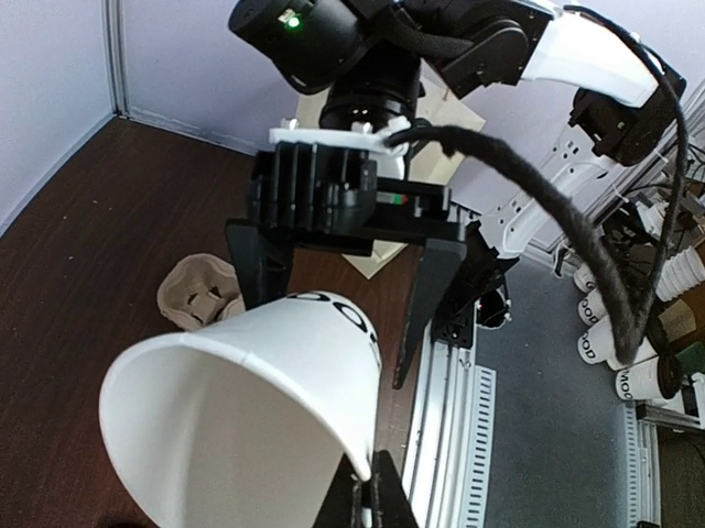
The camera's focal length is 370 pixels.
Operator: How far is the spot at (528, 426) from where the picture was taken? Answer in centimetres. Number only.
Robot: 50.2
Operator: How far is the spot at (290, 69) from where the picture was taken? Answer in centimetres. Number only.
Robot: 16.9
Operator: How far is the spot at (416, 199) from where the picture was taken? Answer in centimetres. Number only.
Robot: 17.2
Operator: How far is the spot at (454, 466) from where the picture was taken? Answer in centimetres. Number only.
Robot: 43.9
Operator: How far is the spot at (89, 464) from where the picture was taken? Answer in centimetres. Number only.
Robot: 31.0
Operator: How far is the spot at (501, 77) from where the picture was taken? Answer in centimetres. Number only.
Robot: 18.3
